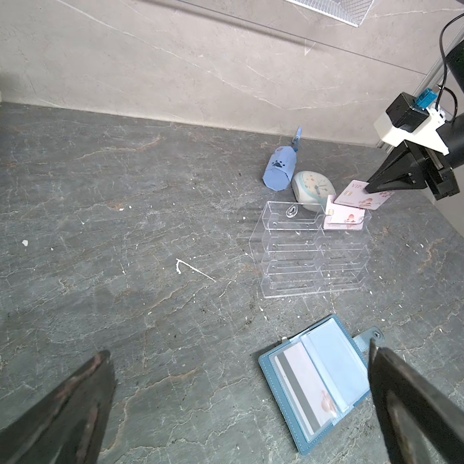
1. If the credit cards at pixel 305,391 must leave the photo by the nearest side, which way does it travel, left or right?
right
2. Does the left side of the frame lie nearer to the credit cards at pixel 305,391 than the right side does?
no
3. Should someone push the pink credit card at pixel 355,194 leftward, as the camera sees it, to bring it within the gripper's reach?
yes
